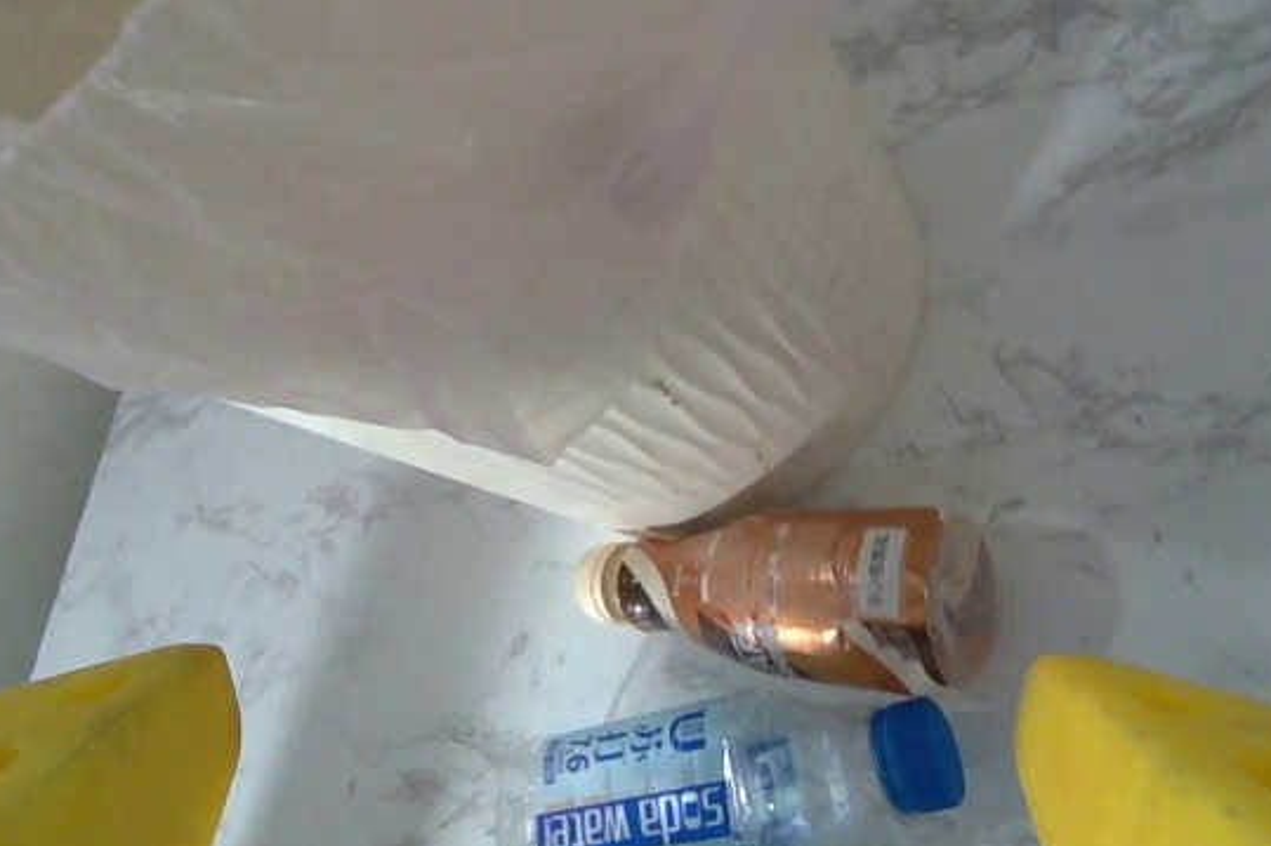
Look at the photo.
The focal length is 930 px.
To widen the gap between the thin plastic liner seen at column 300, row 88 and the copper-brown bottle seen at column 871, row 595 by moving only the copper-brown bottle seen at column 871, row 595, should it be shoved left or right in the image? -> Right
If a pointer landed on the thin plastic liner seen at column 300, row 88 when it was meant for the copper-brown bottle seen at column 871, row 595, which direction would correct it, left or right? -> Right
Switching sharp focus from the thin plastic liner seen at column 300, row 88 to the copper-brown bottle seen at column 871, row 595, should the focus distance move nearer or farther? -> Farther
Suppose the photo is turned upside down. Does the copper-brown bottle seen at column 871, row 595 end up nearer the top than the thin plastic liner seen at column 300, row 88? -> Yes
If both were identical tools, which would look smaller to this wrist camera, the thin plastic liner seen at column 300, row 88 or the copper-brown bottle seen at column 871, row 595? -> The copper-brown bottle
Scanning the photo bottom row first and moving up, which gets encountered later, the thin plastic liner seen at column 300, row 88 or the copper-brown bottle seen at column 871, row 595? -> The thin plastic liner
